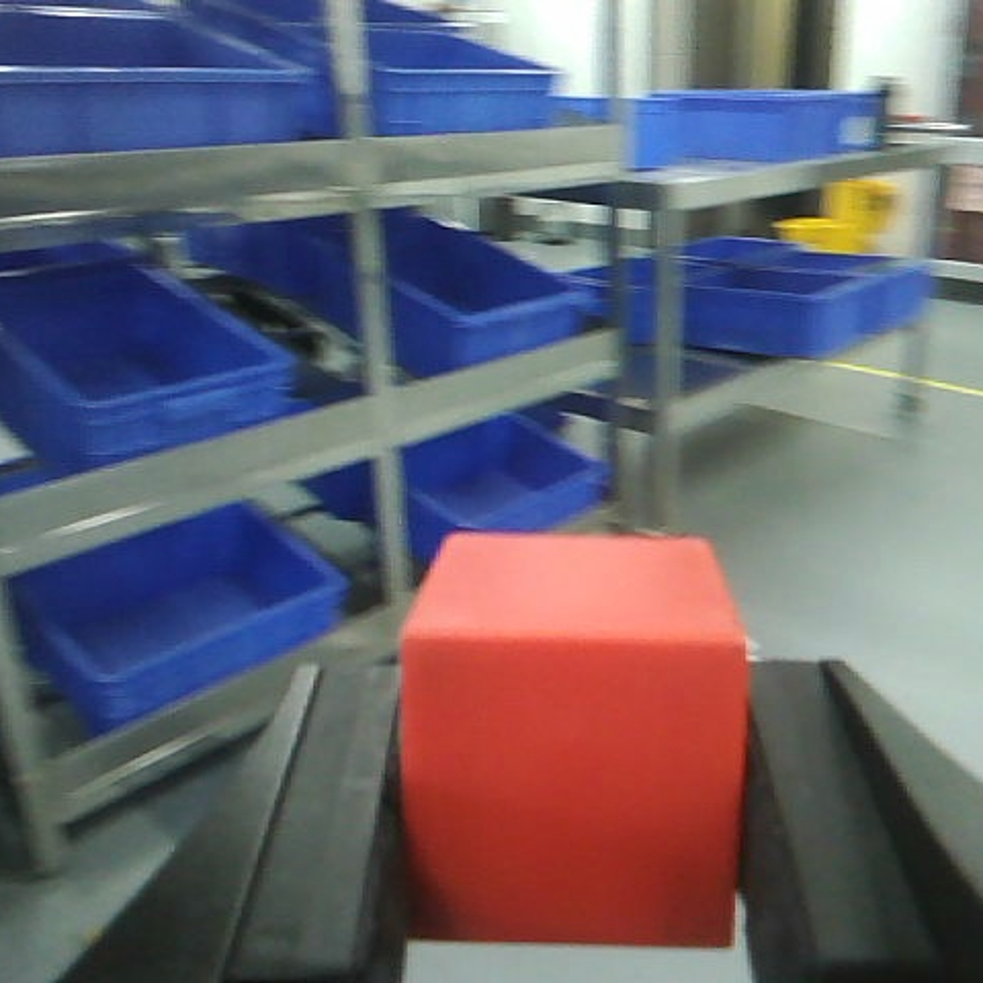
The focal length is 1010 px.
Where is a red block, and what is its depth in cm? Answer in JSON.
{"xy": [576, 664], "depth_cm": 9.1}
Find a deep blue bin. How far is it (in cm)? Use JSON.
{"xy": [148, 619], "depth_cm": 182.7}
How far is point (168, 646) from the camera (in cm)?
177.0
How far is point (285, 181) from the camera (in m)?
1.554
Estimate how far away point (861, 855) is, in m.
0.082
